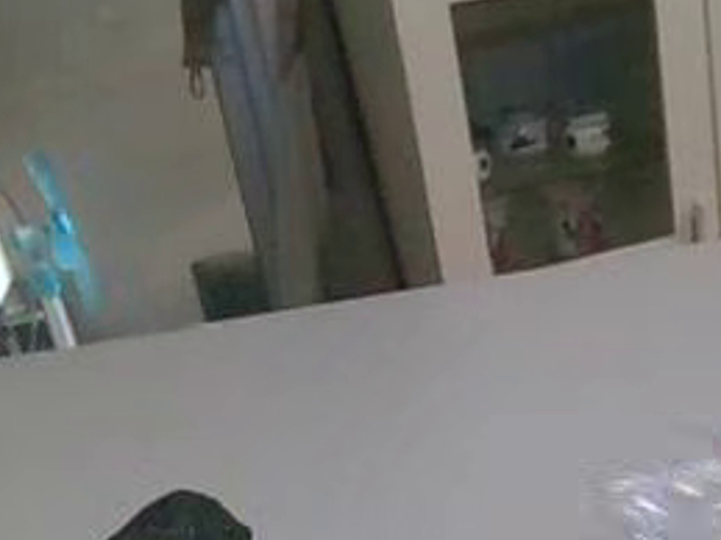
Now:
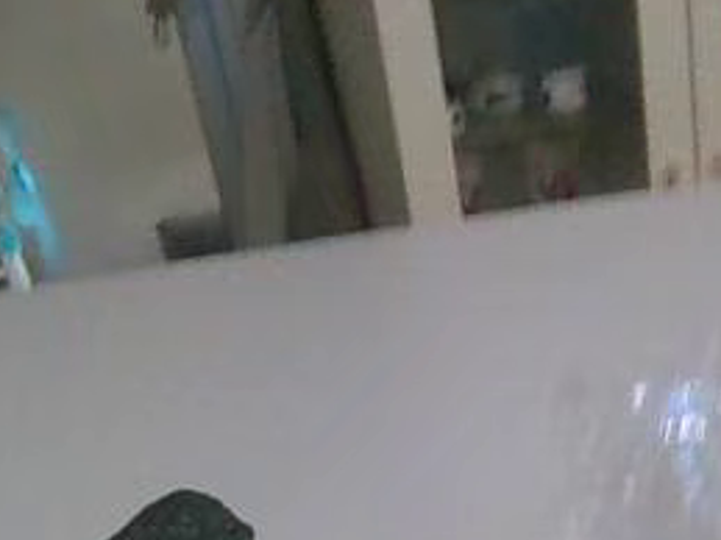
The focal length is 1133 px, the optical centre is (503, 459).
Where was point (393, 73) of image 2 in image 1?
[421, 122]
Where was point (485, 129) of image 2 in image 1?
[511, 172]
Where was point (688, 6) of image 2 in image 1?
[709, 52]
